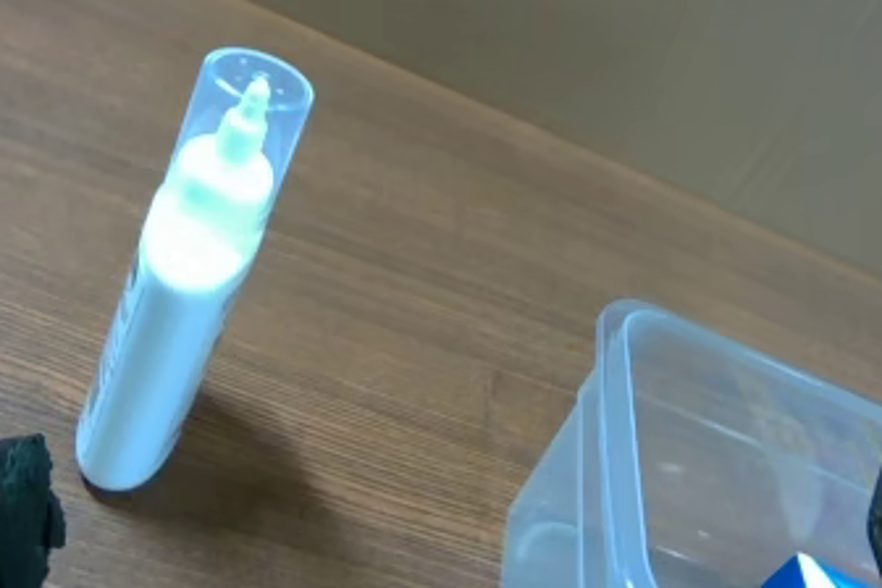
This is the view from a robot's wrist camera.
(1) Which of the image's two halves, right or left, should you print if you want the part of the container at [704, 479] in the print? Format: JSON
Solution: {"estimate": "right"}
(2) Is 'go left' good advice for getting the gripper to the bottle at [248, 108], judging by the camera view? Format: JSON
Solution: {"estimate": "yes"}
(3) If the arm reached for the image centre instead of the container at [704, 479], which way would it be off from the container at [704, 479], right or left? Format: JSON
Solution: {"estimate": "left"}
